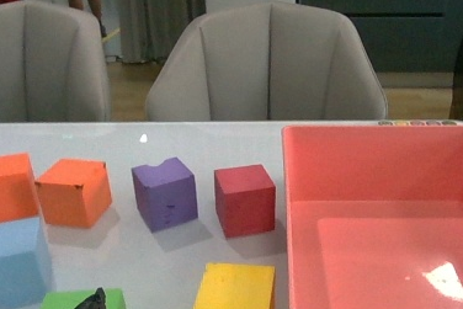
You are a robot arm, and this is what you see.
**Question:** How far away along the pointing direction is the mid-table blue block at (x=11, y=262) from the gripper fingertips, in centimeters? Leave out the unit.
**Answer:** 27.7

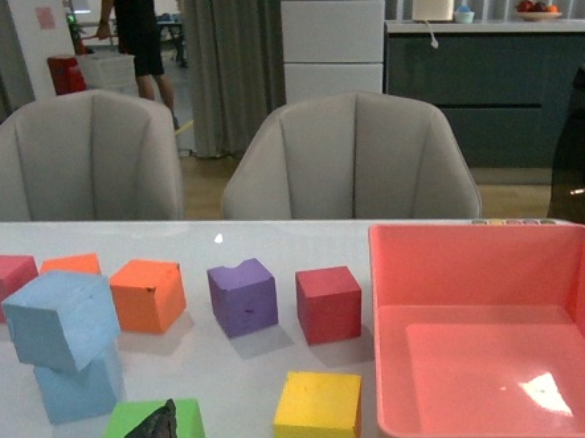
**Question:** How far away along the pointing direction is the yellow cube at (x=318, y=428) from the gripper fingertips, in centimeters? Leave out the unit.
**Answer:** 20.1

